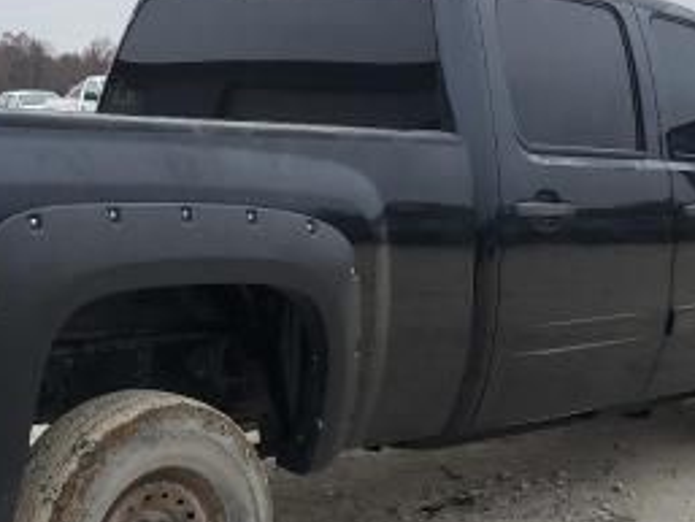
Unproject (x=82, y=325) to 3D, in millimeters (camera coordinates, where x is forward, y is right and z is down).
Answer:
(3435, -680, 166)

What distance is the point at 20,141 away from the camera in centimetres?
290

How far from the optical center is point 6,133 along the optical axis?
9.47ft

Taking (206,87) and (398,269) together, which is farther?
(206,87)

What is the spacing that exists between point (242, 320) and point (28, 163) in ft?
3.44

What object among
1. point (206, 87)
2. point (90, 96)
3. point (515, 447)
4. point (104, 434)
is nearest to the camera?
point (104, 434)

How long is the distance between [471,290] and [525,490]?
1.75 metres

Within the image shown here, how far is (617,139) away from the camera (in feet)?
15.5

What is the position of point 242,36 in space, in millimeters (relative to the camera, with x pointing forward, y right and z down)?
(4753, -370, -777)

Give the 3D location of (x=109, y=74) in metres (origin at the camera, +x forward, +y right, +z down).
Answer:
(5.21, -0.92, -0.72)

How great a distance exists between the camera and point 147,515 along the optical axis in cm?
338

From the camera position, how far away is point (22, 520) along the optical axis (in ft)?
10.1

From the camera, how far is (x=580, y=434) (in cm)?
648

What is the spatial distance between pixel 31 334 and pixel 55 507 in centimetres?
45

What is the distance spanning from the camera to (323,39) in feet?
14.7

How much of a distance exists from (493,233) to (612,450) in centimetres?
249

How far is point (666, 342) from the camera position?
16.2 ft

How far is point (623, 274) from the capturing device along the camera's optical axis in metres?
4.61

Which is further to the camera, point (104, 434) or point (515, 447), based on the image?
point (515, 447)

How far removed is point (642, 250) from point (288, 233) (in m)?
1.70

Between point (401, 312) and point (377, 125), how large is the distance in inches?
28.1

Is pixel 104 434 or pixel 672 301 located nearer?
pixel 104 434

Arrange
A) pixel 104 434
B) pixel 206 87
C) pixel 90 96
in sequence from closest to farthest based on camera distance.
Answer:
pixel 104 434 → pixel 206 87 → pixel 90 96
